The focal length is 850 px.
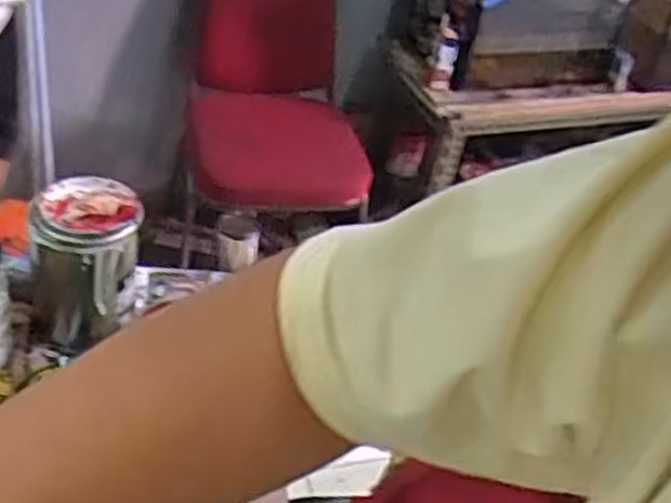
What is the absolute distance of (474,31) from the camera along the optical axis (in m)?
2.097

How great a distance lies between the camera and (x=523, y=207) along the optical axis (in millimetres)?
306

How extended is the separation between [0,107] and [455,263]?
5.166ft

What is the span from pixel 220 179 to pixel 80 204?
3.549 feet

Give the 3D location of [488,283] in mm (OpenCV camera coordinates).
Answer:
(49, 11, 286)

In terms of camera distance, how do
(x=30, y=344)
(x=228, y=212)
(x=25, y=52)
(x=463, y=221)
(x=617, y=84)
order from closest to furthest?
(x=463, y=221)
(x=30, y=344)
(x=25, y=52)
(x=228, y=212)
(x=617, y=84)

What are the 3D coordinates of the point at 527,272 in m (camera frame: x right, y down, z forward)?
(0.061, 0.007, 0.282)

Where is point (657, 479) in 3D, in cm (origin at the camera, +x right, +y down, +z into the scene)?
(9.8, 7.0, 27.6)

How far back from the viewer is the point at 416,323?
0.307 meters

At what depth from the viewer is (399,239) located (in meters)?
0.333

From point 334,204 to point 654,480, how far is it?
1.735 metres

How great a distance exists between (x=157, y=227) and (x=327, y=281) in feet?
7.649

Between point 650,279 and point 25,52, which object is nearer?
point 650,279

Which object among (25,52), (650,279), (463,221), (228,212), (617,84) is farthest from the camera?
(617,84)

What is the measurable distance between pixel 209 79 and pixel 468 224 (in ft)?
7.731

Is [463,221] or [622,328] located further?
[463,221]

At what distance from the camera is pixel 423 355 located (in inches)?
11.92

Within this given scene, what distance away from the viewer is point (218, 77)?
8.511 feet

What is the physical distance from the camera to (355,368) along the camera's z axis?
31.9 cm

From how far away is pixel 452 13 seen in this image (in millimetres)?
2068

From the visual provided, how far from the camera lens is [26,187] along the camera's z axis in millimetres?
2169

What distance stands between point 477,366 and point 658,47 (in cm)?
221.4
